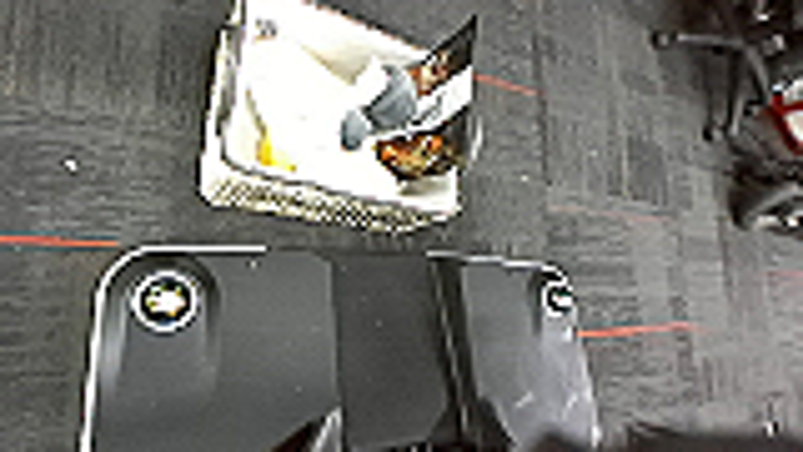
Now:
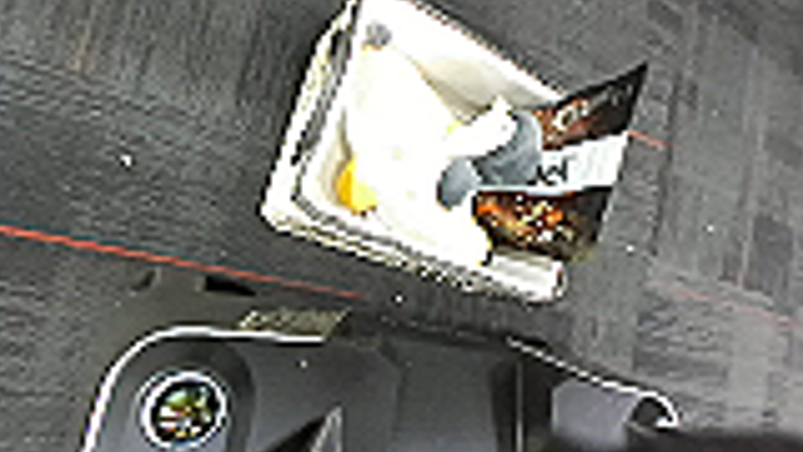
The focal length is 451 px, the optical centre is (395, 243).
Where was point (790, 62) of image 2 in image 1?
[626, 11]
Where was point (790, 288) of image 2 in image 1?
[670, 195]
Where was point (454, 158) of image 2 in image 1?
[349, 112]
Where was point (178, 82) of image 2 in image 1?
[103, 94]
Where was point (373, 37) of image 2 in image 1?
[264, 29]
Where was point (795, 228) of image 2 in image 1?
[664, 145]
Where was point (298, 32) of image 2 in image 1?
[201, 40]
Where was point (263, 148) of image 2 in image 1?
[188, 139]
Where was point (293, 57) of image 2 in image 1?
[201, 62]
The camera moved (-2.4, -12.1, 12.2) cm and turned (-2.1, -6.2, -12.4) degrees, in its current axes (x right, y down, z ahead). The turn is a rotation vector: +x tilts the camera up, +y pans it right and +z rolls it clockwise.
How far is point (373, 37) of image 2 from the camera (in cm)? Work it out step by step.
Match in image 1: (264, 29)
Lens distortion: small
With the camera's turn undone = (264, 29) rotated by (2.1, 6.2, 12.4) degrees = (363, -5)
Parallax in y = -5 - 37 = -42 px
Pixels from centre = -5 - 243 = -248 px
Depth = (focal length * move down - pixels from centre * move ahead) / parallax = (451 * (-12.1) - (-248) * 12.2) / (-42) = (-5457.1 - (-3025.6)) / (-42) = -2431.5 / (-42) = 57.9 cm
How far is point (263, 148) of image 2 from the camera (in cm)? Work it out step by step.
Match in image 1: (188, 139)
Lens distortion: small
With the camera's turn undone = (188, 139) rotated by (2.1, 6.2, 12.4) degrees = (270, 90)
Parallax in y = 90 - 148 = -58 px
Pixels from centre = 90 - 243 = -153 px
Depth = (focal length * move down - pixels from centre * move ahead) / parallax = (451 * (-12.1) - (-153) * 12.2) / (-58) = (-5457.1 - (-1866.6)) / (-58) = -3590.5 / (-58) = 61.9 cm
